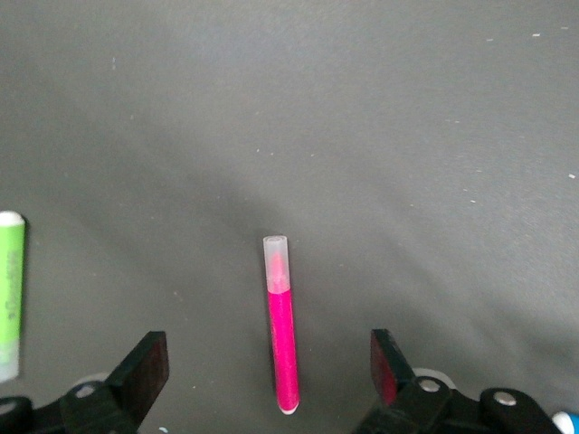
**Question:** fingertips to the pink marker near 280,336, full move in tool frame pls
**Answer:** 0.3 cm to the right, then 2.1 cm down, then 6.8 cm forward

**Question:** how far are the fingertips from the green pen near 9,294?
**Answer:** 20.3 cm

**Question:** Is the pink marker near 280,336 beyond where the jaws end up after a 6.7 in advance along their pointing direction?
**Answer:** No

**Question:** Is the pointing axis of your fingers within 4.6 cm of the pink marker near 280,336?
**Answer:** Yes

